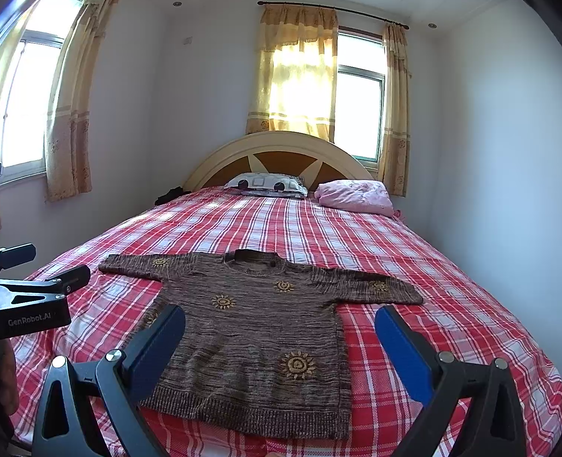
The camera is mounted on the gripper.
| camera-nearest of the surface at (361,196) and the surface at (173,93) | the surface at (361,196) |
| depth at the surface at (182,98) | 1.87m |
| depth at the surface at (277,134) | 1.90m |
| the surface at (232,87) depth from viewpoint | 1.84m |
| the surface at (131,136) distance from the surface at (182,98) | 0.62m |
| distance between the surface at (361,196) and the surface at (173,93) | 2.04m |
| camera-to-surface at (131,136) distance | 1.69m |
